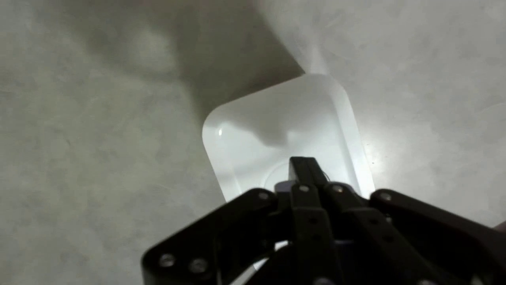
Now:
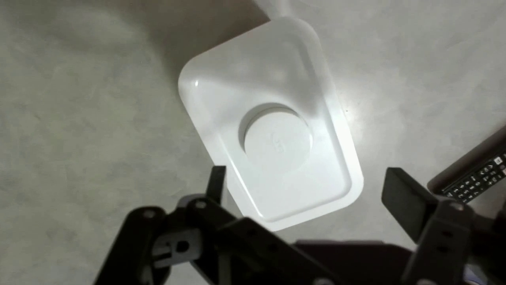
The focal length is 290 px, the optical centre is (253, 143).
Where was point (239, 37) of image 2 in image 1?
[267, 90]
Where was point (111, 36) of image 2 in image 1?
[147, 73]
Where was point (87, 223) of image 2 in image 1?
[99, 250]
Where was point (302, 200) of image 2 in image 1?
hidden
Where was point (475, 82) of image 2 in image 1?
out of view
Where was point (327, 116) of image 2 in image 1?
[352, 176]
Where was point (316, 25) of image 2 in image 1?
[345, 76]
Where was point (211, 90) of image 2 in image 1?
[234, 140]
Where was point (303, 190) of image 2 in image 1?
hidden
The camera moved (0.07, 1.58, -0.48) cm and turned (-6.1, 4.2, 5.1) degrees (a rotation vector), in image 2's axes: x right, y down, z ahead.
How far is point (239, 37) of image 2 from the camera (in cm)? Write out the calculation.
Match in image 1: (267, 90)
Lens distortion: small
Without the rotation = (267, 90) rotated by (6.1, -4.2, -5.1) degrees = (240, 57)
Parallax in y = 57 − 37 = 20 px
Pixels from centre = 57 − 143 = -86 px
Depth = (focal length × move down − pixels from centre × move ahead) ÷ parallax = (290 × 1.58 − (-86) × (-0.48)) ÷ 20 = (458.2 − 41.28) ÷ 20 = 416.92 ÷ 20 = 20.8 cm
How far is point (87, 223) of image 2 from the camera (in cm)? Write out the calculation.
Match in image 1: (99, 250)
Lens distortion: small
Without the rotation = (99, 250) rotated by (6.1, -4.2, -5.1) degrees = (86, 234)
Parallax in y = 234 − 223 = 11 px
Pixels from centre = 234 − 143 = 91 px
Depth = (focal length × move down − pixels from centre × move ahead) ÷ parallax = (290 × 1.58 − 91 × (-0.48)) ÷ 11 = (458.2 − (-43.68)) ÷ 11 = 501.88 ÷ 11 = 45.6 cm
